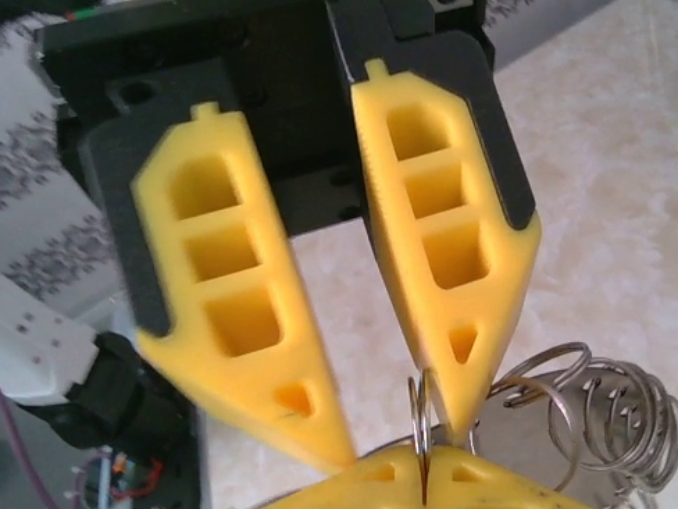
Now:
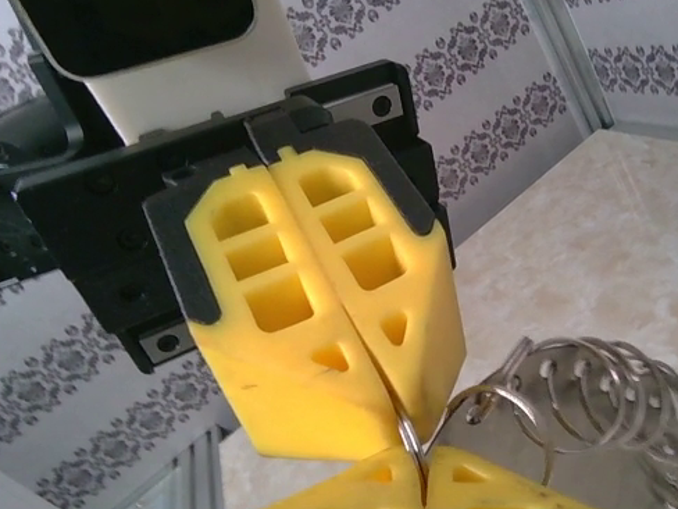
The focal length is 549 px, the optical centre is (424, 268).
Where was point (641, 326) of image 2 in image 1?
[632, 215]
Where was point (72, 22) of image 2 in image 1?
moved
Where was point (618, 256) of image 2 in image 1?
[627, 139]
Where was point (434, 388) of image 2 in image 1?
moved
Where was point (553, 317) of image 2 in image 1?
[547, 190]
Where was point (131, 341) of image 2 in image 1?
moved
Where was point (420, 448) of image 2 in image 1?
on the gripper
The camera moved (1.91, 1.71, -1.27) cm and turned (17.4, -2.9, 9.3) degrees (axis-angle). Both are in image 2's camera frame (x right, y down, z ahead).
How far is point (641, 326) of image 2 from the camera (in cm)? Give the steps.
Same point in image 1: (632, 215)
Lens distortion: small
Corrected for the turn = (632, 215) rotated by (-17.4, 2.9, -9.3) degrees = (668, 347)
Disparity in x = 668 - 641 = 27 px
Pixels from centre = 668 - 424 = 244 px
Depth = (focal length * move right - pixels from centre * move ahead) / disparity = (549 * 1.91 - 244 * (-1.27)) / 27 = (1048.59 - (-309.88)) / 27 = 1358.47 / 27 = 50.3 cm
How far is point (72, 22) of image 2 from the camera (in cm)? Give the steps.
Same point in image 1: it moved, so can't triangulate
Depth by eye ≈ 10.6 cm
